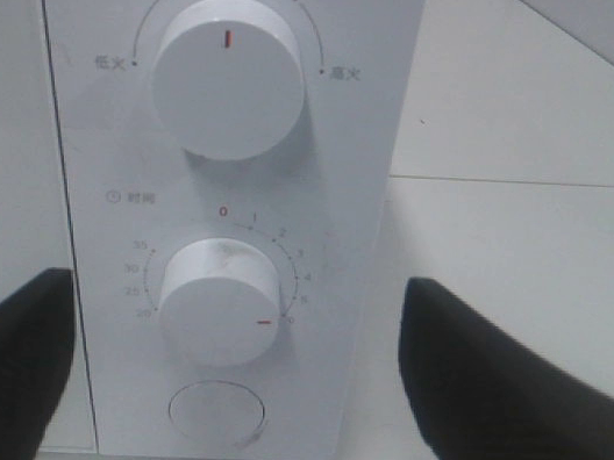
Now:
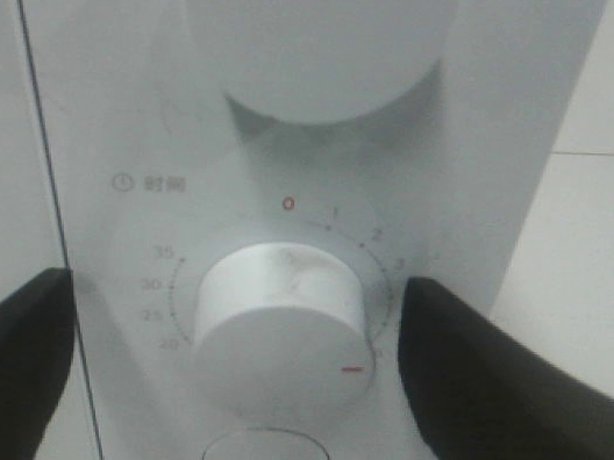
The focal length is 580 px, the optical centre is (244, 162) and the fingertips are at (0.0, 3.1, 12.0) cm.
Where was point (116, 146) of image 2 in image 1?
[110, 173]
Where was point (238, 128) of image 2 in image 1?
[188, 161]
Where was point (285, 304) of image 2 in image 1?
[217, 276]
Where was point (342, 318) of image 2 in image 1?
[255, 286]
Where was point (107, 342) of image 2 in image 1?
[99, 312]
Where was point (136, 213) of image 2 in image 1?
[122, 217]
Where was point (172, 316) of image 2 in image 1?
[146, 292]
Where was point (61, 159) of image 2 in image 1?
[73, 181]
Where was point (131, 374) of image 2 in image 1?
[116, 338]
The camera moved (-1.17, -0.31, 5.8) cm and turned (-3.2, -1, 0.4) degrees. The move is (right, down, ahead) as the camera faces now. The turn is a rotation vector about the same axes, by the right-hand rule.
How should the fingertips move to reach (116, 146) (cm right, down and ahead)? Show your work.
Same point in image 1: (110, 173)
Lens distortion: small
With the camera's turn undone = (110, 173) rotated by (3.2, 1, -0.4) degrees = (121, 142)
Shift in x = 121 - 116 = 5 px, too small to triangulate
Depth ~ 10.6 cm
Right of the camera = (x - centre x) * depth / focal length = (116 - 244) * 10.6 / 580 = -2.3 cm
Down from the camera = (y - centre y) * depth / focal length = (146 - 162) * 10.6 / 580 = -0.3 cm
Offset = (right, down, depth) - fingertips = (-2.3, -0.3, 10.6) - (0.0, 3.1, 12.0) = (-2.3, -3.4, -1.4) cm
Between the fingers? no
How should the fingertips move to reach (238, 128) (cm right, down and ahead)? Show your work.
Same point in image 1: (188, 161)
Lens distortion: small
With the camera's turn undone = (188, 161) rotated by (3.2, 1, -0.4) degrees = (198, 129)
Shift in x = 198 - 238 = -40 px
Pixels from centre = 198 - 244 = -46 px
Depth = (focal length * move right - pixels from centre * move ahead) / shift = (580 * (-1.17) - (-46) * 5.8) / (-40) = (-678.6 - (-266.8)) / (-40) = -411.8 / (-40) = 10.3 cm
Right of the camera = (x - centre x) * depth / focal length = (238 - 244) * 10.3 / 580 = -0.1 cm
Down from the camera = (y - centre y) * depth / focal length = (128 - 162) * 10.3 / 580 = -0.6 cm
Offset = (right, down, depth) - fingertips = (-0.1, -0.6, 10.3) - (0.0, 3.1, 12.0) = (-0.1, -3.7, -1.7) cm
Between the fingers? no
